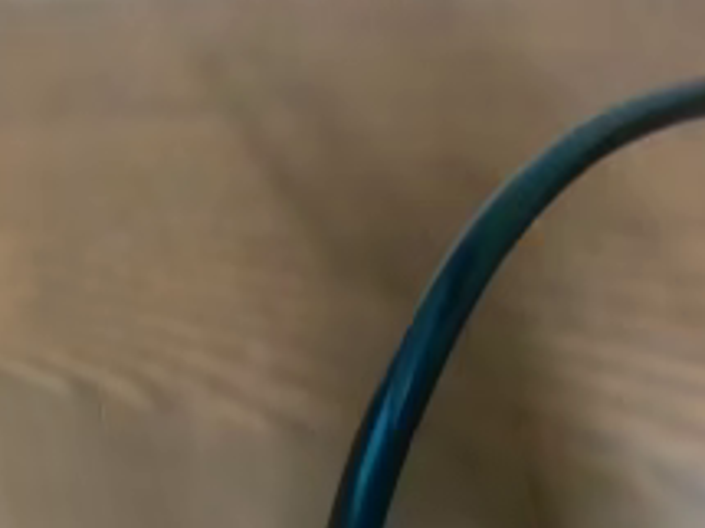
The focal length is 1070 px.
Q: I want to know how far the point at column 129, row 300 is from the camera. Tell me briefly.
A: Roughly 0.532m.
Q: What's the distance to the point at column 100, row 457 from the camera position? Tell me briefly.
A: Estimated at 0.525m.
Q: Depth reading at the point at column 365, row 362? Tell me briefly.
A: It's 0.445m away.
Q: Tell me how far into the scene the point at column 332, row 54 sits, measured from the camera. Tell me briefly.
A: Approximately 0.484m.
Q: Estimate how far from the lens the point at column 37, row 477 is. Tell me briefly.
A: The point at column 37, row 477 sits about 0.551m away.
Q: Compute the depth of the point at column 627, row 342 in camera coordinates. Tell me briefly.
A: 0.383m.
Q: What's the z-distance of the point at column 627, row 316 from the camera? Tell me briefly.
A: Around 0.385m.
